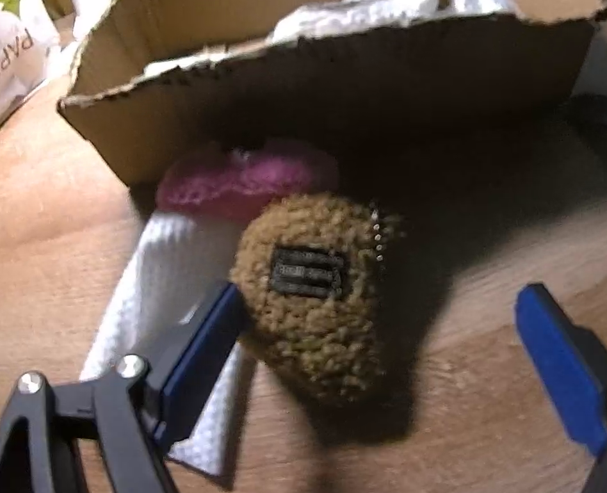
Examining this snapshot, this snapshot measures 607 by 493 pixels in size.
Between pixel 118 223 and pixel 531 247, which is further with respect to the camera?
pixel 118 223

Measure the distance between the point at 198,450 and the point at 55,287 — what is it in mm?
113

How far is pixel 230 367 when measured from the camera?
138 mm

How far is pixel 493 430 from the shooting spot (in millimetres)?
115

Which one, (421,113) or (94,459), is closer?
(94,459)

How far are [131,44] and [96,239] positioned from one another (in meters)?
0.122

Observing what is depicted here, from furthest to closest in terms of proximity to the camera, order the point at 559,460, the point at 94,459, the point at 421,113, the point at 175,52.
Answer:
the point at 175,52
the point at 421,113
the point at 94,459
the point at 559,460

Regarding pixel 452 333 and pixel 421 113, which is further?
pixel 421 113

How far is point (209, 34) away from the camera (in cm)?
23.4

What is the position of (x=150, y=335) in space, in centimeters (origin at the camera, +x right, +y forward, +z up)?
(-5.9, 14.1, -3.5)

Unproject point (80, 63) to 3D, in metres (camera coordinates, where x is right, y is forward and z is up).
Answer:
(-0.114, 0.154, 0.081)

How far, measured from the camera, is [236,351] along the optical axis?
141mm

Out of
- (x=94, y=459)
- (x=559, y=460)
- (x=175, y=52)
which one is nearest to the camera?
(x=559, y=460)

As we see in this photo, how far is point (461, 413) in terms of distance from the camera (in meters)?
0.121

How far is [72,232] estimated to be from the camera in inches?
7.48

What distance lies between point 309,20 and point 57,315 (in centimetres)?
18.2

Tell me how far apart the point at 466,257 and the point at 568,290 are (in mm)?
46

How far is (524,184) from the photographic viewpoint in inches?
6.18

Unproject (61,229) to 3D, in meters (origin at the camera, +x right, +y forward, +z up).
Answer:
(-0.138, 0.192, 0.003)

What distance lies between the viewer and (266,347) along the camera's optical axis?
0.391 ft

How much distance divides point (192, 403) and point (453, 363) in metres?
0.091

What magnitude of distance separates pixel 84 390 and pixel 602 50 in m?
0.330

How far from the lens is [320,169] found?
143mm
